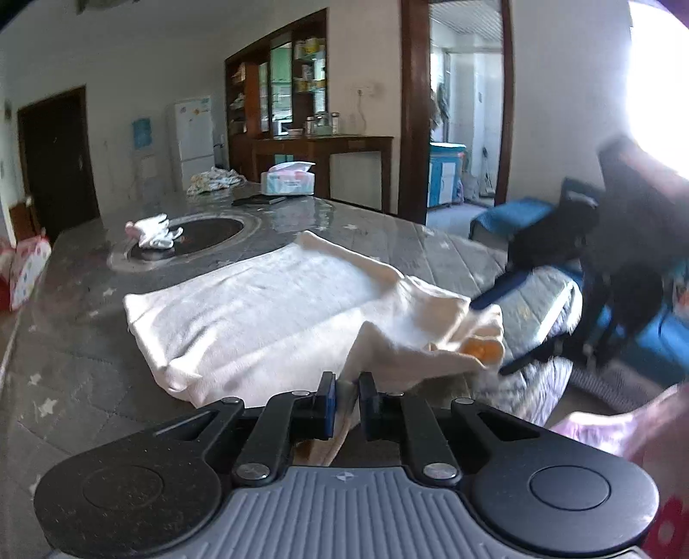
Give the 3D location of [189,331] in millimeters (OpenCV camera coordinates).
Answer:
(-147, 28, 272)

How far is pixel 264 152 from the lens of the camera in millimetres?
2123

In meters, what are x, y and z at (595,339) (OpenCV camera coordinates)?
(0.167, 0.025, 0.165)

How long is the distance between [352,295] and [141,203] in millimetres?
958

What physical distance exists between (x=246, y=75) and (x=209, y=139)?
100.4cm

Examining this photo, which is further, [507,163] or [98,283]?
[507,163]

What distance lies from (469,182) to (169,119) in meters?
3.98

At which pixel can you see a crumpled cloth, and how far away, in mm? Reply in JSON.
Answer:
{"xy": [213, 181], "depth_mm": 947}

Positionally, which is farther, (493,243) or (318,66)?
(318,66)

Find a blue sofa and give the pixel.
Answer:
[646,344]

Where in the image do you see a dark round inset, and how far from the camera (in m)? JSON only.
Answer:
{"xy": [207, 232], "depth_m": 0.562}

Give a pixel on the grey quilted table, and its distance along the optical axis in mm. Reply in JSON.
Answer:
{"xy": [78, 370], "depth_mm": 223}

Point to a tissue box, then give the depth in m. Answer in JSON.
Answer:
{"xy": [289, 183], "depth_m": 0.729}

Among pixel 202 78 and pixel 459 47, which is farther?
pixel 202 78

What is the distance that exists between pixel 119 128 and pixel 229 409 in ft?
15.27

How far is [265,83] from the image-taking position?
343.4cm

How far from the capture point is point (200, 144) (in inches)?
134.24

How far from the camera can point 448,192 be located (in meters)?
3.13

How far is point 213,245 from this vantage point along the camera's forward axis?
1.631 ft

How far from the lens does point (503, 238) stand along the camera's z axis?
103.8 centimetres

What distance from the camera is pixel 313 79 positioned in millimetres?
2695

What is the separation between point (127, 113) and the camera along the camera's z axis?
2871 millimetres

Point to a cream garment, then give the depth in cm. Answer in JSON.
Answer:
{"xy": [276, 310], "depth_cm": 30.8}
